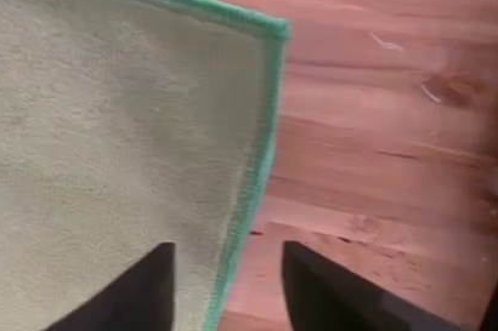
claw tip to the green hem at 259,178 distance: 6 centimeters.
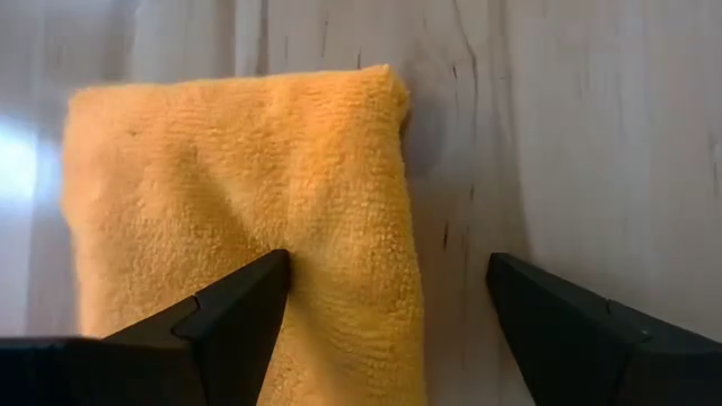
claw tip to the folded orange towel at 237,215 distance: 5 centimeters.
